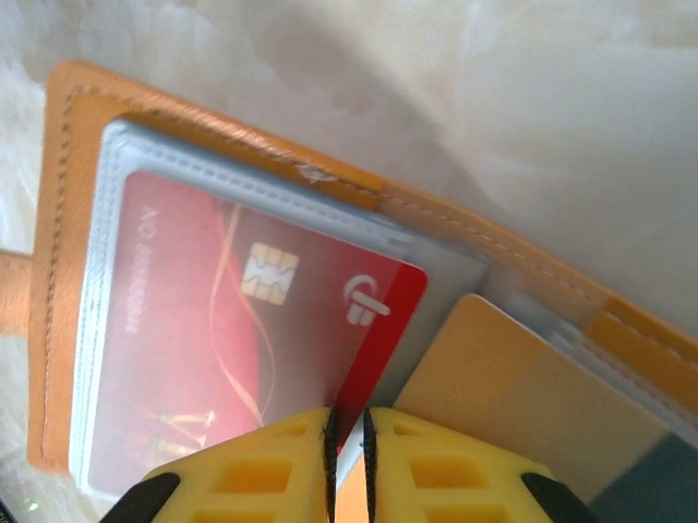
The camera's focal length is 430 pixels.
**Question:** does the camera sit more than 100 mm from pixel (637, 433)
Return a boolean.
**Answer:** false

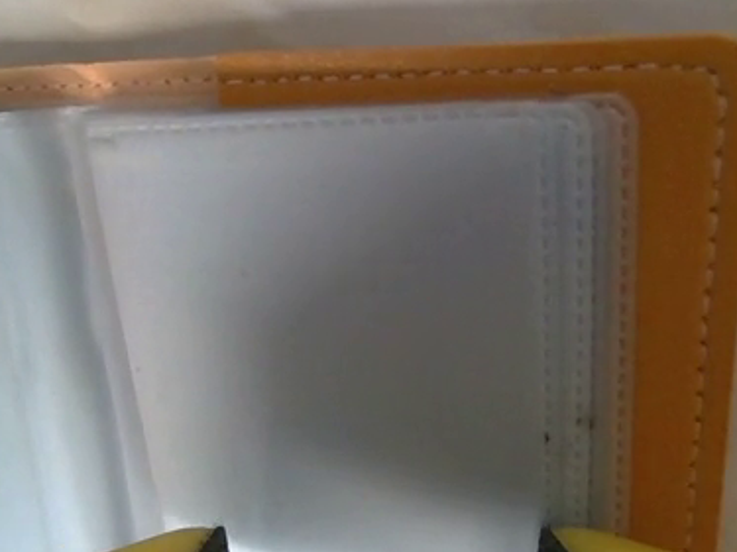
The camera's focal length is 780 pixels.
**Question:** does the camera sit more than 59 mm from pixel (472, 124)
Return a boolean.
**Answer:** true

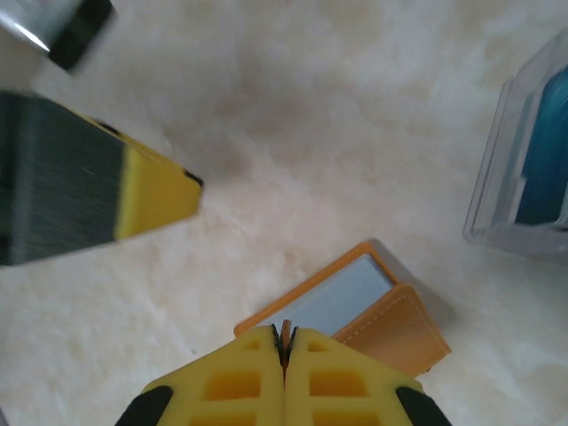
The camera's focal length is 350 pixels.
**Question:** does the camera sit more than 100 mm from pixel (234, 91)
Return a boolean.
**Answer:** true

